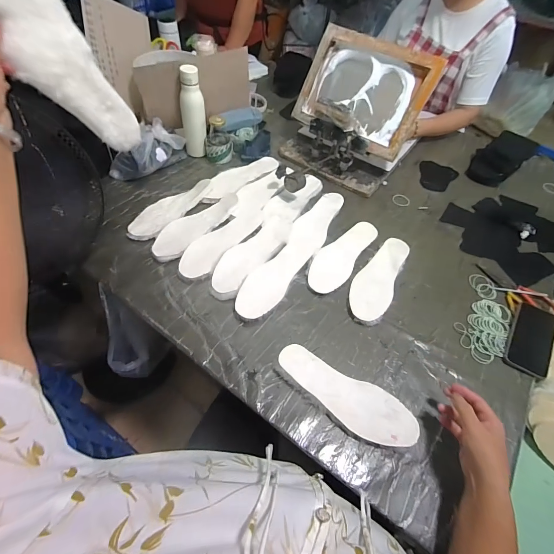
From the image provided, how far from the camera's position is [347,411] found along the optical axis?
53.4cm

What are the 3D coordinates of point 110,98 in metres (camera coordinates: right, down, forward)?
(-0.241, -0.259, 0.440)

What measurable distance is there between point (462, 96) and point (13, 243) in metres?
1.314

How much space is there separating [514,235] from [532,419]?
473 mm

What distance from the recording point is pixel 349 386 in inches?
21.74

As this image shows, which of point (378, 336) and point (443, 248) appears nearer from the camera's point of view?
point (378, 336)

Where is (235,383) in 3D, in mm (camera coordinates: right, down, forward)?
(-77, 197, 563)

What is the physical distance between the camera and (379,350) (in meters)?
0.620

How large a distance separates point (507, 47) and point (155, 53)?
1.075 m

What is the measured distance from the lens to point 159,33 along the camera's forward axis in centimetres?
103.8

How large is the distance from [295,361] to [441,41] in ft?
3.778

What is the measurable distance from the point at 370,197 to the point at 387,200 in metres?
0.052

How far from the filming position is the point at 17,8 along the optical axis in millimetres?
318

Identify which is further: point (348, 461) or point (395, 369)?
point (395, 369)

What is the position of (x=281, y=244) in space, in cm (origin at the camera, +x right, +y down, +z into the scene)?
(1.2, -8.1, 74.9)

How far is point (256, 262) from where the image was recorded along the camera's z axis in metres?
0.704

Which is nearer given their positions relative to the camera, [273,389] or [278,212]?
[273,389]

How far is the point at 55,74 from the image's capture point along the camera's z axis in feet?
1.221

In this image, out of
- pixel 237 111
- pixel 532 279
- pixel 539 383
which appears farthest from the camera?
pixel 237 111

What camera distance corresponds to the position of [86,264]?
2.293 ft

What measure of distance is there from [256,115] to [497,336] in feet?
2.935

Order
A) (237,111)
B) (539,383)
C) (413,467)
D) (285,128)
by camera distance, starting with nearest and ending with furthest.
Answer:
(413,467)
(539,383)
(237,111)
(285,128)

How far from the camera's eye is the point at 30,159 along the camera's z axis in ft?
2.162
